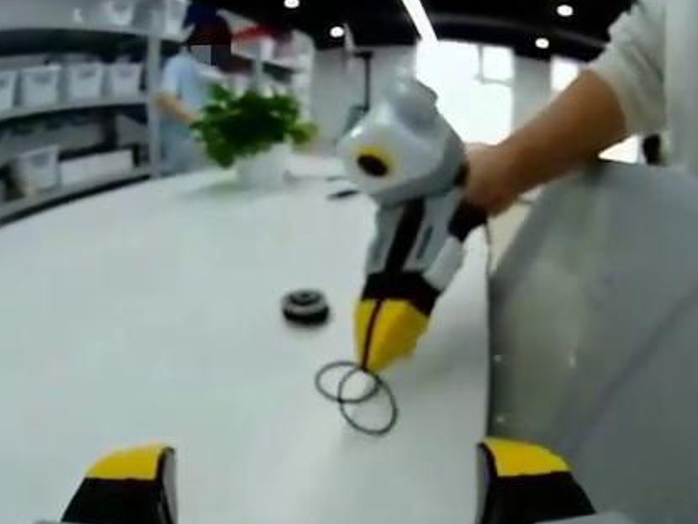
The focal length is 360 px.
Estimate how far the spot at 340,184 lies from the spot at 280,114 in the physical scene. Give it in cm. 27.6 centimetres.
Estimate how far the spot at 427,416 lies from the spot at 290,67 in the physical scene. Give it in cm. 481.5 centimetres.
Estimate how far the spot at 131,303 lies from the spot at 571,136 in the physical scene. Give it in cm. 46.2 centimetres.
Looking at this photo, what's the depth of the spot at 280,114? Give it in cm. 88.8 centimetres.
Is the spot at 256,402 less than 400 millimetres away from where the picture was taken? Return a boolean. True
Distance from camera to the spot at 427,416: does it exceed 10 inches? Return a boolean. False
